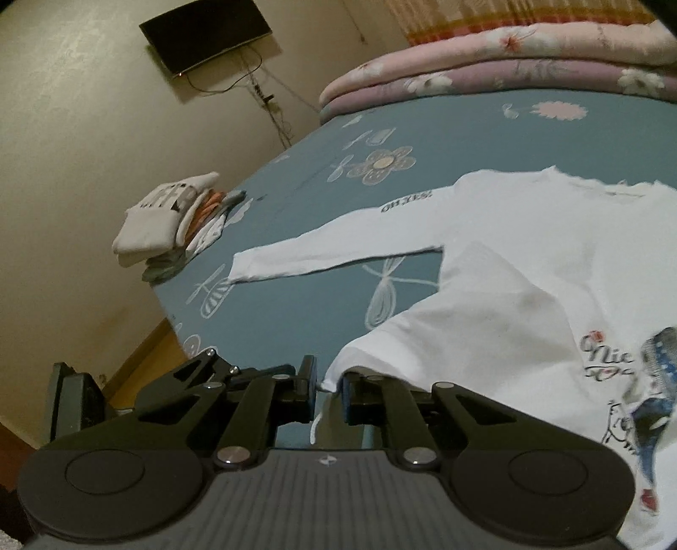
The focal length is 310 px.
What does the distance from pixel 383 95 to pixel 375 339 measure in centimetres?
126.6

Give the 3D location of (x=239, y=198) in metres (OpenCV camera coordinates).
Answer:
(-0.299, -0.301, 0.979)

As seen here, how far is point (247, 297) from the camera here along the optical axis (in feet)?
1.766

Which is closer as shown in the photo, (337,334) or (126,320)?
(337,334)

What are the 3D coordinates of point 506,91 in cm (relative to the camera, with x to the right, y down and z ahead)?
(54.8, -61.3, 71.1)

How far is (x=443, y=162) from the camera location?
55.1 cm

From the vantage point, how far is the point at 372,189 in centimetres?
60.2

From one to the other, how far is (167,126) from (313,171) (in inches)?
44.12

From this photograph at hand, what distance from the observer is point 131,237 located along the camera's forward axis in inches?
31.14

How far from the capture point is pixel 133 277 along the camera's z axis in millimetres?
1463

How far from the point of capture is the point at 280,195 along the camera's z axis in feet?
2.746

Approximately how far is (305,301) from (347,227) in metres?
0.159

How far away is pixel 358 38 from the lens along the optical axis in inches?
76.67

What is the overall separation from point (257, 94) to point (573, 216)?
1888mm

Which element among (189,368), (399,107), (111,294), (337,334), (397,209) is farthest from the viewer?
(111,294)

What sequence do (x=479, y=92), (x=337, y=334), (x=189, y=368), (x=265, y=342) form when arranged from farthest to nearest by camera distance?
1. (x=479, y=92)
2. (x=265, y=342)
3. (x=337, y=334)
4. (x=189, y=368)

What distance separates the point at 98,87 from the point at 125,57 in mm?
229

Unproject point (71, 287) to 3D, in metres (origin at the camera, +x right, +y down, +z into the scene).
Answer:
(-1.364, -0.013, 1.238)

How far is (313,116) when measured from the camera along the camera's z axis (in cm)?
189.4

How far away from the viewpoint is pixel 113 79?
42.31 inches

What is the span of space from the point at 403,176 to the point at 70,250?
5.283 feet

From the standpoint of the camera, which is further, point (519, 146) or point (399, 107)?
point (399, 107)

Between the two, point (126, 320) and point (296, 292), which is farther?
point (126, 320)
